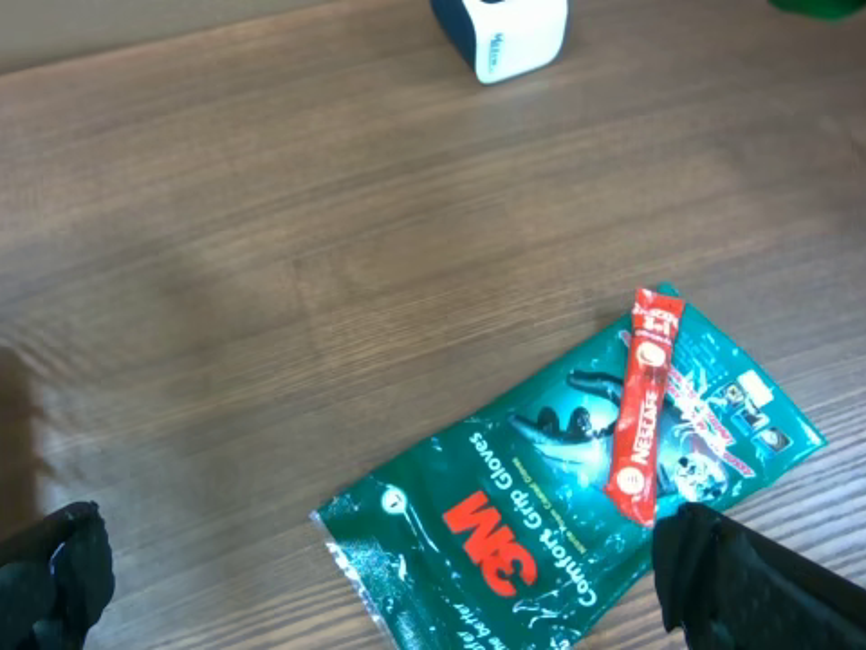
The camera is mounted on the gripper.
required vertical end effector shift to the green foil pouch, wrist frame: 7 inches down.
the green foil pouch lateral displacement from the jaws: 2 inches to the right.
remaining stroke from fingertips to the green foil pouch: 7 inches.
side shift to align with the red packet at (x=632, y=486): 6 inches to the right.
the red packet forward separation from the gripper tips along the tool axis: 8 inches.
